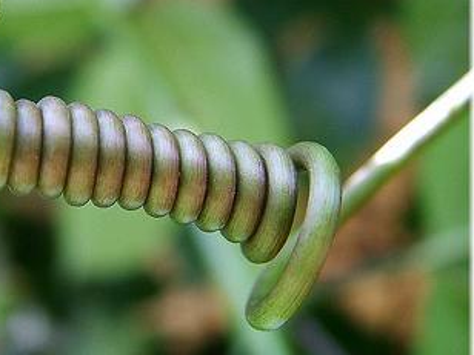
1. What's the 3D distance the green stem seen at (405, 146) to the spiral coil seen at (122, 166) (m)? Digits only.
0.046
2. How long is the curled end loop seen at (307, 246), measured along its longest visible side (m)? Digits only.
0.012
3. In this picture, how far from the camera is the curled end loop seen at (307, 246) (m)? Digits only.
0.117
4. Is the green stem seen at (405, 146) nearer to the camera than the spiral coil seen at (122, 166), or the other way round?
spiral coil
